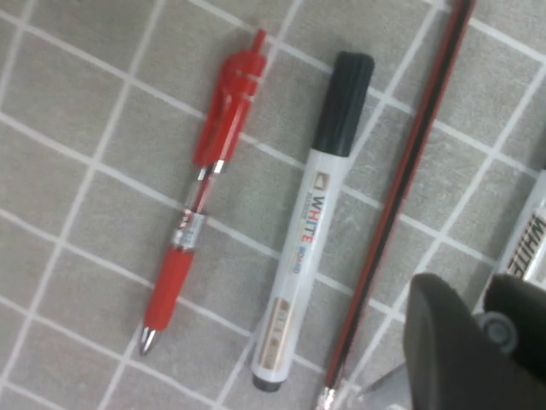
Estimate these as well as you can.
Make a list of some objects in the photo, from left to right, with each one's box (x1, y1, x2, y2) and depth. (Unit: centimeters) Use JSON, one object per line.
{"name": "red pen", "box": [140, 29, 266, 355], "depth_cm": 20.5}
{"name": "whiteboard marker", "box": [252, 52, 375, 392], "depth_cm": 20.2}
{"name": "red black pencil", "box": [317, 0, 475, 410], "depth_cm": 19.6}
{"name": "whiteboard marker", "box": [496, 169, 546, 280], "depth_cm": 20.2}

